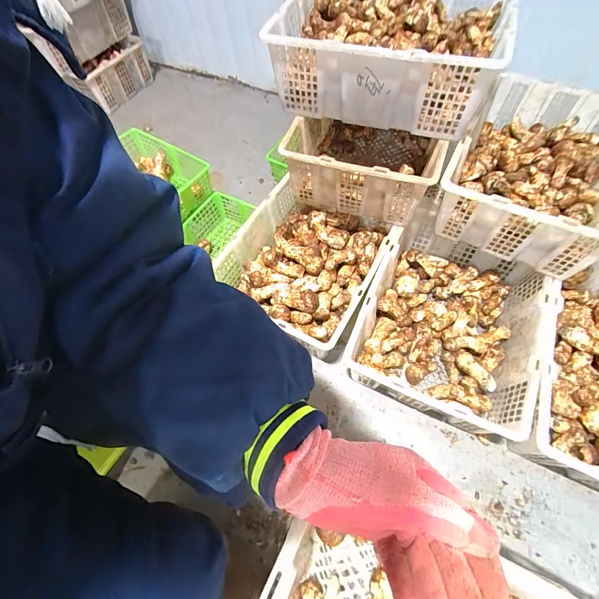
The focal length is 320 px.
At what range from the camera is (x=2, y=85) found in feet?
0.47

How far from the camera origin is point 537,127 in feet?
2.66

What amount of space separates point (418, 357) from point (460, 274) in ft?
0.90

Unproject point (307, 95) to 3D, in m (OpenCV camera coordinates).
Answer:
(0.018, -0.458, 0.715)

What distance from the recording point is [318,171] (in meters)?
0.72

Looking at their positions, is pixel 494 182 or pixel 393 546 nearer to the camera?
pixel 393 546

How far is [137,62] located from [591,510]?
6.738 ft

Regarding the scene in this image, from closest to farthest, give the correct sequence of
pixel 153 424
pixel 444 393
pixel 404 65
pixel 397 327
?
pixel 153 424, pixel 404 65, pixel 444 393, pixel 397 327

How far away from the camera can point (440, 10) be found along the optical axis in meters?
0.74

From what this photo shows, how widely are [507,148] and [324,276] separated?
1.755 ft

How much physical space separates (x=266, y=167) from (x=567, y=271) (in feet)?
2.98

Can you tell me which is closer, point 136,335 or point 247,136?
point 136,335

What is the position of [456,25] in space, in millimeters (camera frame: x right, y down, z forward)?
(372, -646, 751)

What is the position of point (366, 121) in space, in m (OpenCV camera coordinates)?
(0.152, -0.402, 0.720)

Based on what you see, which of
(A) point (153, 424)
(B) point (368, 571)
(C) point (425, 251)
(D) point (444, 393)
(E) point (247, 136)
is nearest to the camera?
(A) point (153, 424)

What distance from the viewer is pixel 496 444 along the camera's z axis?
69.4cm

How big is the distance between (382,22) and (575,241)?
0.62 metres

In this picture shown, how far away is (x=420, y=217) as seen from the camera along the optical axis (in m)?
0.84

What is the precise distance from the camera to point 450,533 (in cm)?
18.4

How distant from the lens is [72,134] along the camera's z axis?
0.657ft

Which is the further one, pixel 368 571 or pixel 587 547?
pixel 587 547

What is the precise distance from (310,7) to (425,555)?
3.362 feet

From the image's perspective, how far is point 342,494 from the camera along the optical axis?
19.3cm
